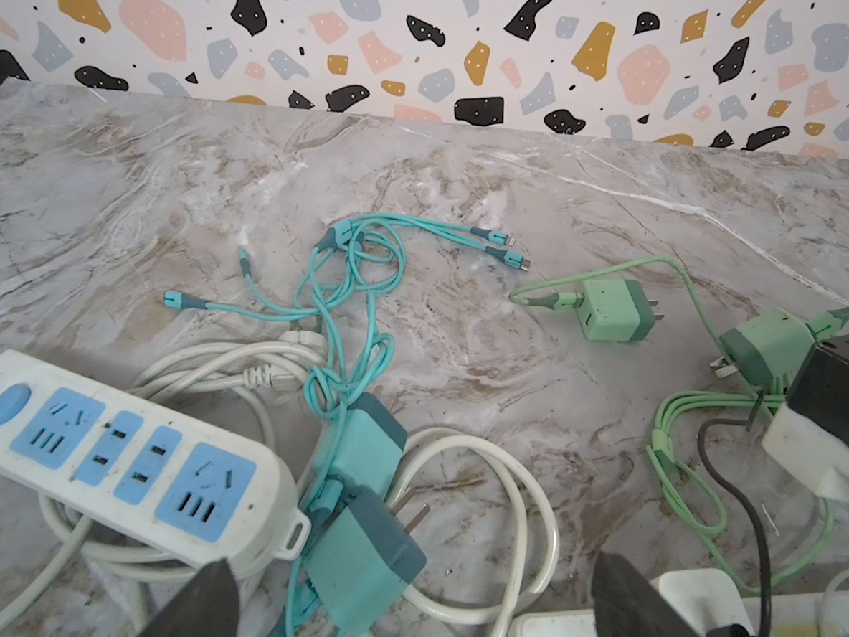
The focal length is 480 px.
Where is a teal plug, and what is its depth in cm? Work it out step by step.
Pixel: (366, 559)
Endpoints: (324, 533), (399, 597)
Span in the image = sqrt((399 - 324)**2 + (597 - 533)**2) = 99 px
Actual span ~ 4.4 cm
Distance = focal length * actual span / span in the image = 480 * 4.4 / 99 = 21.3 cm
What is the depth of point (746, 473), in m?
0.313
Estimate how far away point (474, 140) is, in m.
0.510
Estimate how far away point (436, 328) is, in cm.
35.4
